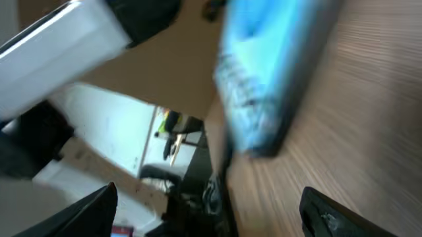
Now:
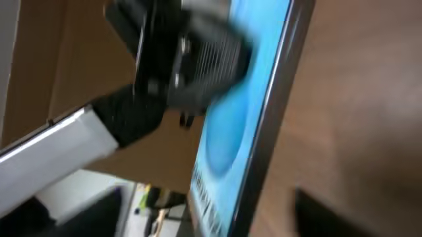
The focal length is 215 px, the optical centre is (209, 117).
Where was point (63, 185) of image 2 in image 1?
[90, 106]
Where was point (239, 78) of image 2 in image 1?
moved
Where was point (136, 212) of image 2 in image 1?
[156, 136]
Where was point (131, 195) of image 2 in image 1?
[151, 120]
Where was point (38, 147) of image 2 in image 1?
[43, 42]
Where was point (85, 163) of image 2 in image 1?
[97, 65]
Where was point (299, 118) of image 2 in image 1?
[350, 35]
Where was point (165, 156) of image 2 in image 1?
[184, 81]
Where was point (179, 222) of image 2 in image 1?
[195, 147]
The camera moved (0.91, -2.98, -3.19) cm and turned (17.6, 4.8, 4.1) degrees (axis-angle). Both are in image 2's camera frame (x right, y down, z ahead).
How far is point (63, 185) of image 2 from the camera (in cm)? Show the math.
In image 1: (90, 106)
Lens distortion: small
Without the rotation = (90, 106) rotated by (-17.6, -4.8, -4.1) degrees = (62, 185)
Shift in x = 62 - 63 = -1 px, too small to triangulate
Depth ≈ 241.5 cm
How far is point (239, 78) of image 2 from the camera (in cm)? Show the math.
In image 1: it moved, so can't triangulate
Depth ≈ 7.8 cm
